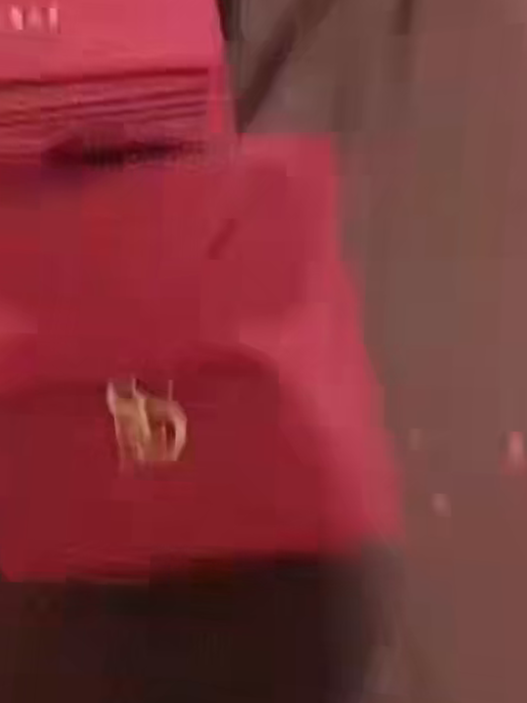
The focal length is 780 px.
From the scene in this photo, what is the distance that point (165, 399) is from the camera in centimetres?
27.9

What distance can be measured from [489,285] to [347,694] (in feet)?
0.695

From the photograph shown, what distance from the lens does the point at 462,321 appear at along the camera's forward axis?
1.307ft

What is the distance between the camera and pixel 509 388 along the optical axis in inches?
15.20

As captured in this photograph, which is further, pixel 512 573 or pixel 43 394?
pixel 512 573

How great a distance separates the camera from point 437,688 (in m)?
0.377

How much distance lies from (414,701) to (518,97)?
0.940 ft

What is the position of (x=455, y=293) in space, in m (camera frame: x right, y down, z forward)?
(0.092, -0.028, 0.400)

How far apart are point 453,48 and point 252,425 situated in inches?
8.32

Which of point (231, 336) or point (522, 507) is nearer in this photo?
point (231, 336)

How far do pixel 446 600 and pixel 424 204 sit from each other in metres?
0.193

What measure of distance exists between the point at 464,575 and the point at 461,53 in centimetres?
24.7

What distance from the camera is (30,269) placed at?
0.918 ft

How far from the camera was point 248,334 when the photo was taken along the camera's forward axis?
30.1 cm

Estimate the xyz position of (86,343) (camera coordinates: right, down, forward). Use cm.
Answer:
(-6.6, -0.3, 28.3)

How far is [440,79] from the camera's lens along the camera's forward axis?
38.9cm

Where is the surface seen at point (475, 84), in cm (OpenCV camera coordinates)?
(9.8, -12.6, 38.4)

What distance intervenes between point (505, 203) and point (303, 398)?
0.154 m

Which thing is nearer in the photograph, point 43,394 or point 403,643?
point 43,394

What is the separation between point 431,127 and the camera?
396 millimetres

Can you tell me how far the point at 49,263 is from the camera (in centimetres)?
28.1
